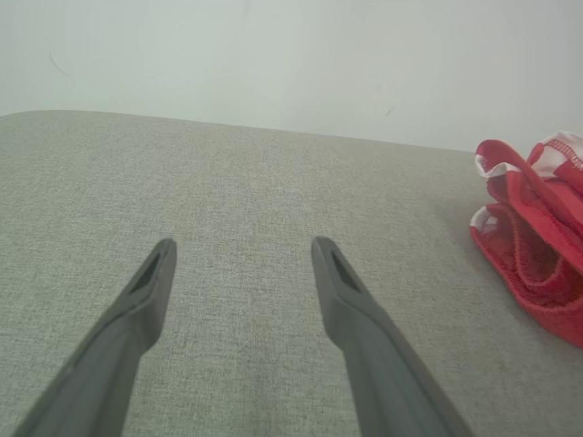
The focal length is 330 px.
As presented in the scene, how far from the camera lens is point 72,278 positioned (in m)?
0.182

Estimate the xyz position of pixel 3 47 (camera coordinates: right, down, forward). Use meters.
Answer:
(-0.488, -0.297, 0.493)

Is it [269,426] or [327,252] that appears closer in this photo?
[327,252]

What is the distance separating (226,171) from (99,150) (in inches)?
5.39

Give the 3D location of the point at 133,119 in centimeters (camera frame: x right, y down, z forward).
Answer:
(-20.0, -12.7, 40.0)

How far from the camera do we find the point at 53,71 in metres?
0.525

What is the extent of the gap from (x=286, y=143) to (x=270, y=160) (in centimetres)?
6.0

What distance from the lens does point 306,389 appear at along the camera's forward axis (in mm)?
164

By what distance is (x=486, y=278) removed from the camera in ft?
0.816

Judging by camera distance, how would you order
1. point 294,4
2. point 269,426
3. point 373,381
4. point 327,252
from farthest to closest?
point 294,4 > point 269,426 > point 327,252 > point 373,381

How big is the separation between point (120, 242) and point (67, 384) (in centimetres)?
17.5

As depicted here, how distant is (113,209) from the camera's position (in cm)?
23.7

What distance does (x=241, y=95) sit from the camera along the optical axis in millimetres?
589

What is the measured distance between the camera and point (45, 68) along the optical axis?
52.1 cm

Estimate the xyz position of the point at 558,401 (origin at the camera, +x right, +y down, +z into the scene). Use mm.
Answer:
(145, 100, 188)

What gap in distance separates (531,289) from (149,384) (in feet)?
0.781

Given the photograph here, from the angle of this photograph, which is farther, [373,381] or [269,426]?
[269,426]

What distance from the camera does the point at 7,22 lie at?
477 millimetres

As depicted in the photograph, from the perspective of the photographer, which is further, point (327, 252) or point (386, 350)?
point (327, 252)

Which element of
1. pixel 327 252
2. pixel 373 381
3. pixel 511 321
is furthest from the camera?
pixel 511 321

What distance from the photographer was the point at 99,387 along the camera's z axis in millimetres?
56

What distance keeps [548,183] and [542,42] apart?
19.59 inches

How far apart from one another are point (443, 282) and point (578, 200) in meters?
0.103
